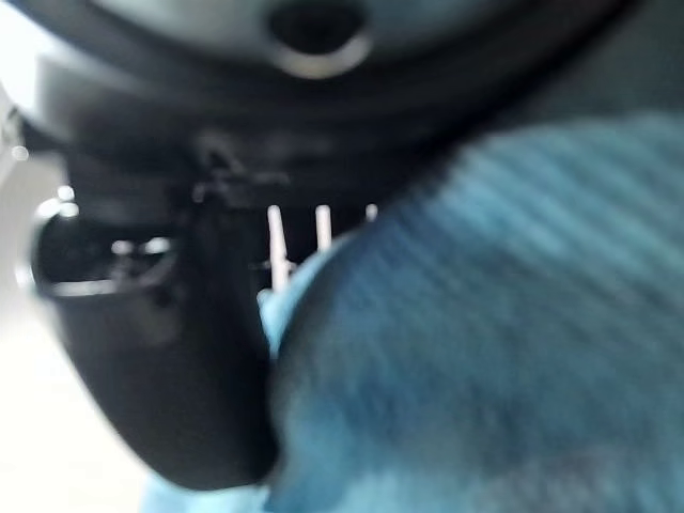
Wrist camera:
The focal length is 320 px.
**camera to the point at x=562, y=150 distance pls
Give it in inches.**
About 1.9in

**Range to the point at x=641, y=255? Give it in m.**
About 0.043m

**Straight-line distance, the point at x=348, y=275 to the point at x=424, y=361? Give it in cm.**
About 2.2cm

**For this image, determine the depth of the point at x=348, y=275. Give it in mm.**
About 67mm

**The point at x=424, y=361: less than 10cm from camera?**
Yes

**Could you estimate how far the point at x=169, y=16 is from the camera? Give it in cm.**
About 4.0cm

